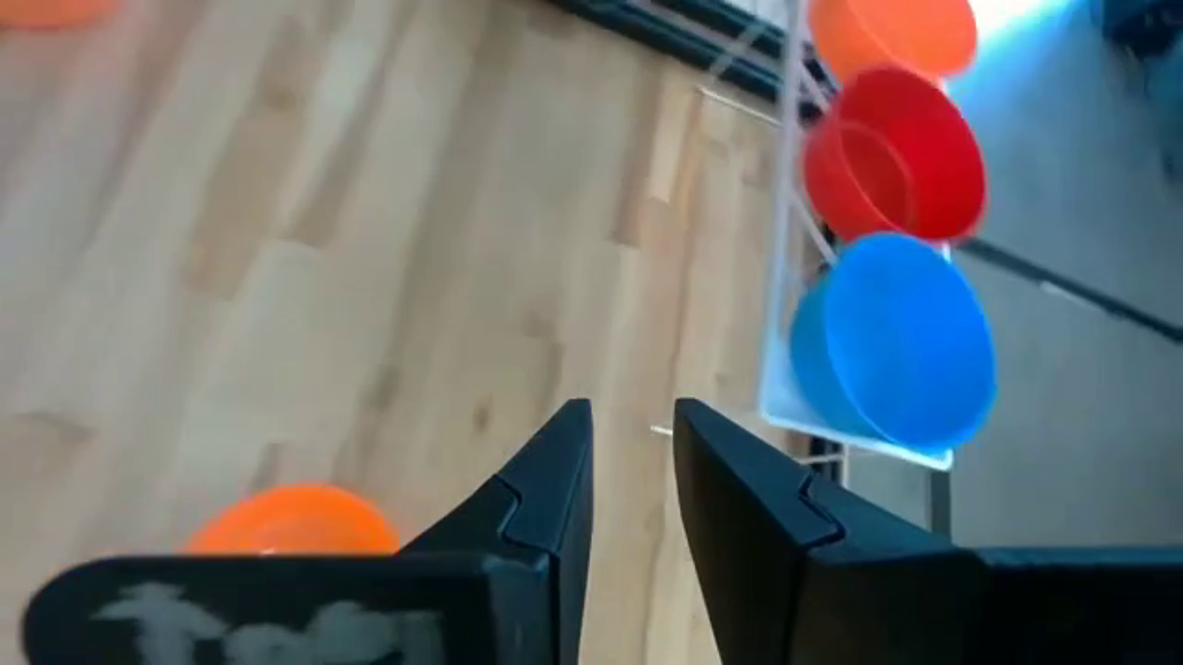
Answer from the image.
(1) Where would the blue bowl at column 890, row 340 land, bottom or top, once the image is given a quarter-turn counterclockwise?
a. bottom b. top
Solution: b
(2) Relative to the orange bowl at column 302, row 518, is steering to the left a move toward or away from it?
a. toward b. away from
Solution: a
